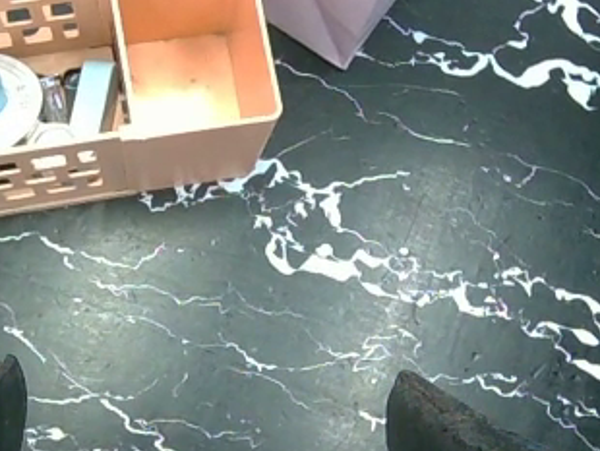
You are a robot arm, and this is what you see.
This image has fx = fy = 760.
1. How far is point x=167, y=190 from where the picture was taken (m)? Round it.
approx. 0.40 metres
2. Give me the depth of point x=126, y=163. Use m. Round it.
approx. 0.35 metres
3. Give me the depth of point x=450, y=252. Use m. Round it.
approx. 0.42 metres
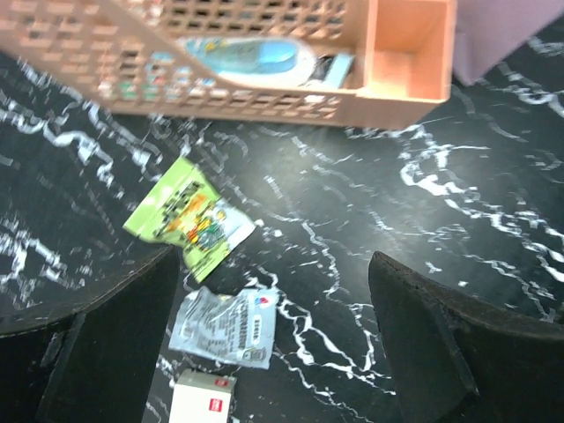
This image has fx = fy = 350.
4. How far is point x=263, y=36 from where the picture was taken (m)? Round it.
approx. 0.34 metres
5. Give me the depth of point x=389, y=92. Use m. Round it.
approx. 0.35 metres
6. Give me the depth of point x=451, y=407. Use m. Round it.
approx. 0.08 metres
